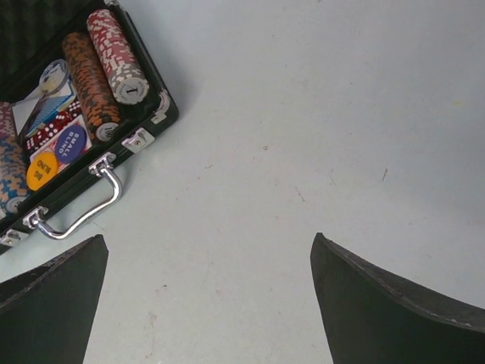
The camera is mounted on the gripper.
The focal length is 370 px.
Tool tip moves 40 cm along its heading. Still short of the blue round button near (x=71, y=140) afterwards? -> nope
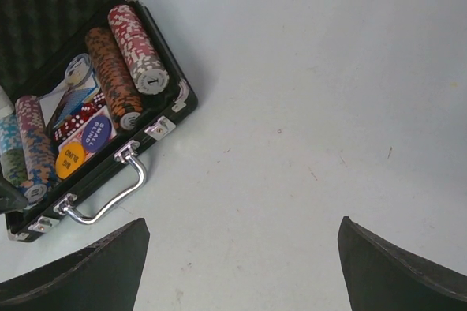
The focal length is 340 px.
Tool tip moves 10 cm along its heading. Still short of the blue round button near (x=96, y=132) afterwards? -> yep
